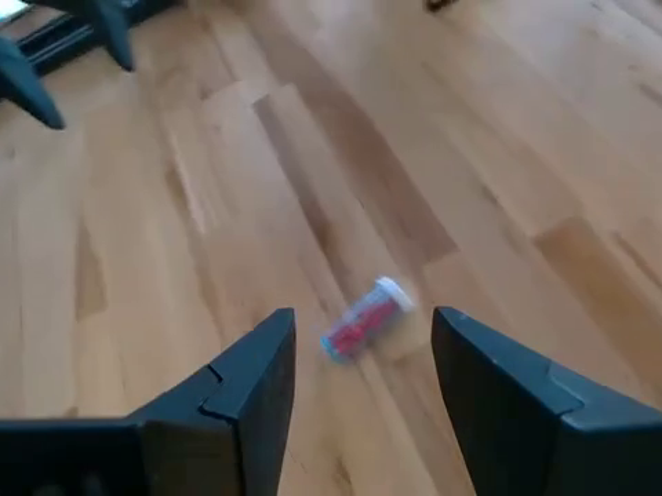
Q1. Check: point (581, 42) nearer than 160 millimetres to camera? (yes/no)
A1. no

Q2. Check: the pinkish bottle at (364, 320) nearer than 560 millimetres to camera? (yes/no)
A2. yes

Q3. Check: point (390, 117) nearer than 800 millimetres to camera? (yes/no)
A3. yes

